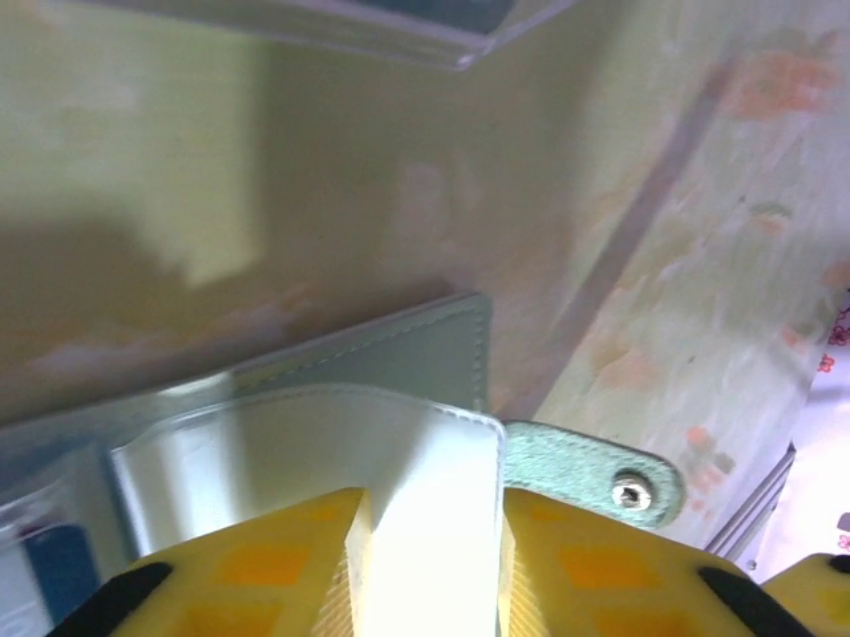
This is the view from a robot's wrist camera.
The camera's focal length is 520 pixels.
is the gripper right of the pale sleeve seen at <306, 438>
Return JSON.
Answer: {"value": true}
